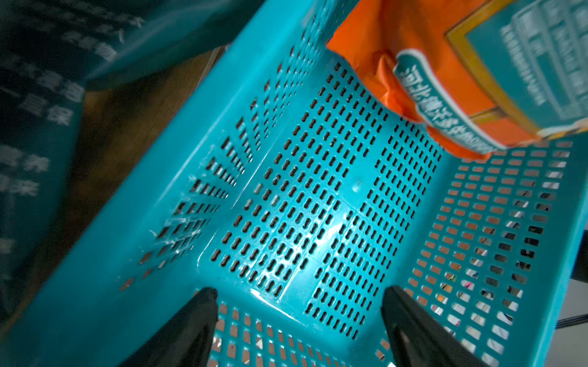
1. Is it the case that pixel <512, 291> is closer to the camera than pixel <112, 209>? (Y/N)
N.
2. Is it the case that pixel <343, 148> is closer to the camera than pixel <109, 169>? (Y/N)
N.
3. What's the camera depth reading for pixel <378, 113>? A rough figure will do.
0.22 m.
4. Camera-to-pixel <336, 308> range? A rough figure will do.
0.21 m.
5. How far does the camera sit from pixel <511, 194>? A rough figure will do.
0.20 m.
